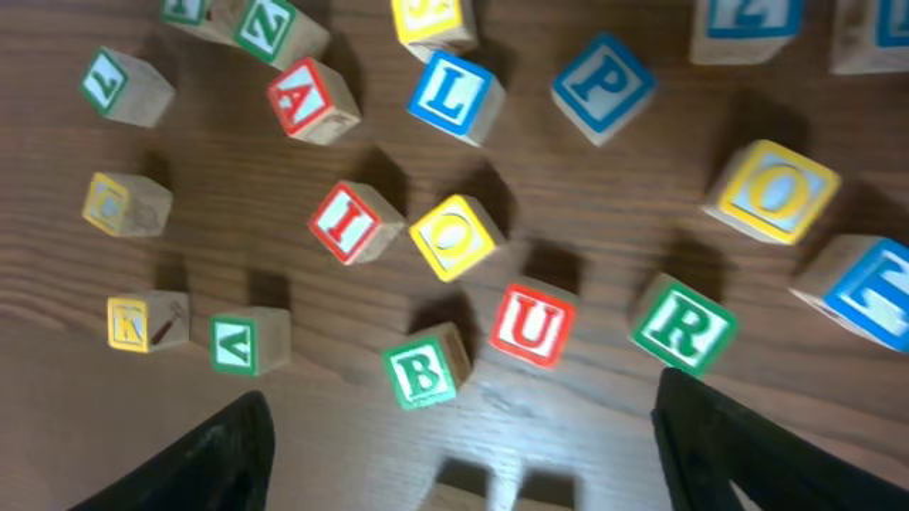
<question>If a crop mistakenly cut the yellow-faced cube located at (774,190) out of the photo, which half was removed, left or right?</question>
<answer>Right.</answer>
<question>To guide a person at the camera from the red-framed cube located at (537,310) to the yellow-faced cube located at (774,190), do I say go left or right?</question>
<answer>Right.</answer>
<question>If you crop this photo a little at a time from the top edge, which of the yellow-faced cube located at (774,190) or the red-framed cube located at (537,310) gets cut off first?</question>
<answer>The yellow-faced cube.</answer>
